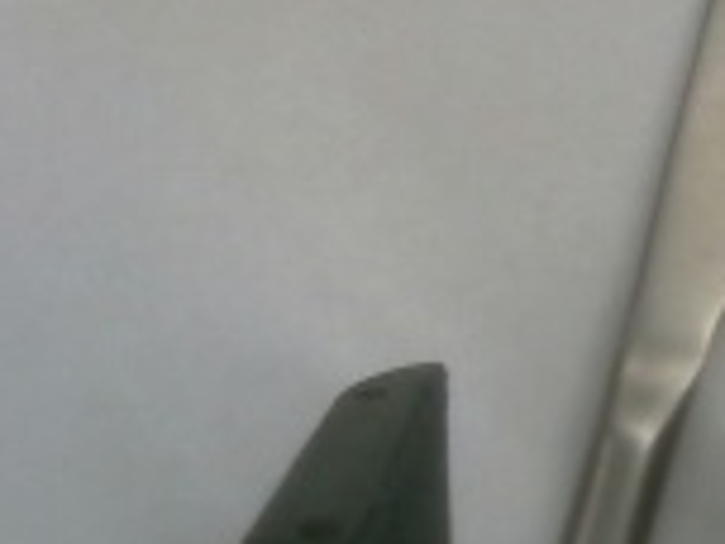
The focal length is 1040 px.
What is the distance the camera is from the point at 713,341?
0.137 meters

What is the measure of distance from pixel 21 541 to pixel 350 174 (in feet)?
0.224

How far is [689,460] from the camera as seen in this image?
13.5 cm

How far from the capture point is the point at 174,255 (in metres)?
0.155

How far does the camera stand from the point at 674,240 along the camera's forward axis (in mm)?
140

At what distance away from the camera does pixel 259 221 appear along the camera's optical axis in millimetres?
153

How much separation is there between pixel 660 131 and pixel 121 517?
0.092 meters

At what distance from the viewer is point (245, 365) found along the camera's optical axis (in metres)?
0.150

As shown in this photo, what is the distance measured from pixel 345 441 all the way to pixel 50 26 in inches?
3.93

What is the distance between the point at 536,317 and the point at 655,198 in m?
0.024

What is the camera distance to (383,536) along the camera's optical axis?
0.076m

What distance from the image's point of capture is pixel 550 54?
148 millimetres

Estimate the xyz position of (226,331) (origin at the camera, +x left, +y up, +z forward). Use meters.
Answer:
(0.018, -0.009, 0.151)

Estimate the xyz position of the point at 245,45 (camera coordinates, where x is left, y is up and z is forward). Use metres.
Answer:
(0.015, 0.032, 0.158)

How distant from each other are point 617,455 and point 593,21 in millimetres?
62

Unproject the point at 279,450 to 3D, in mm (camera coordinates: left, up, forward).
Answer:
(11, -25, 147)

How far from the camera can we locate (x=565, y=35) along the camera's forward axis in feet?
0.487

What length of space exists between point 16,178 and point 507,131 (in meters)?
0.070
